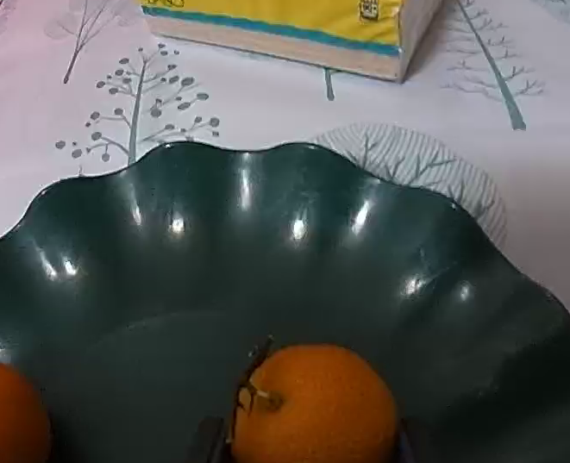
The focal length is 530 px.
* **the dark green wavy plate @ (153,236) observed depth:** 17cm
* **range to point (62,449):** 15cm
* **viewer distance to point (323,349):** 11cm
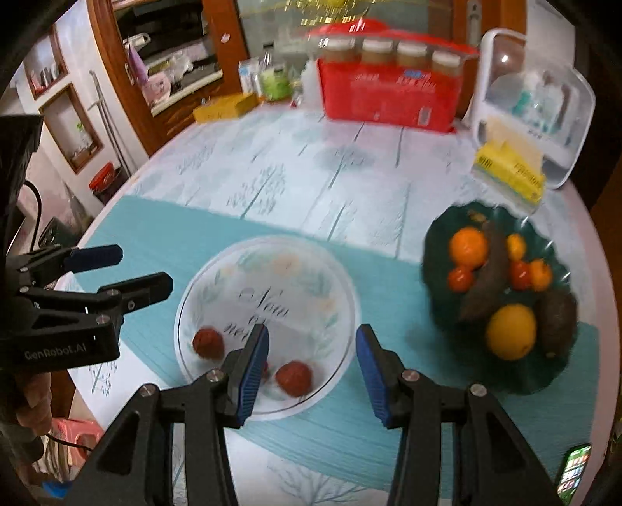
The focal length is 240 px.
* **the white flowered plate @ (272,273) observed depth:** 26cm
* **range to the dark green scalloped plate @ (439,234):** 23cm
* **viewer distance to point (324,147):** 38cm
